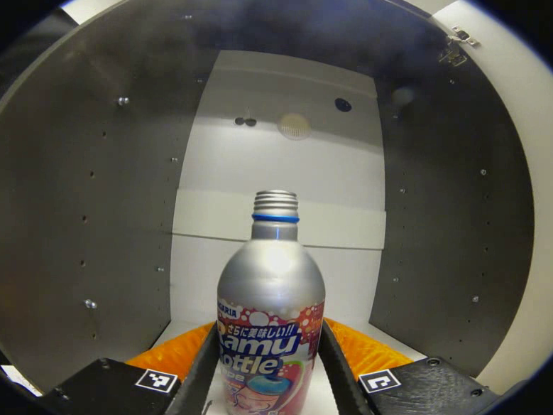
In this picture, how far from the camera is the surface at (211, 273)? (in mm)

283 millimetres

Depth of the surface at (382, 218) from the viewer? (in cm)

33.6 centimetres

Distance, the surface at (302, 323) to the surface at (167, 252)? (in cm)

24.0 centimetres

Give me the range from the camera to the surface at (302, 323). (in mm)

92 millimetres

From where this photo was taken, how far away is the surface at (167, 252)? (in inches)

10.7 inches

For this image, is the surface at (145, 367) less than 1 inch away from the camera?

no

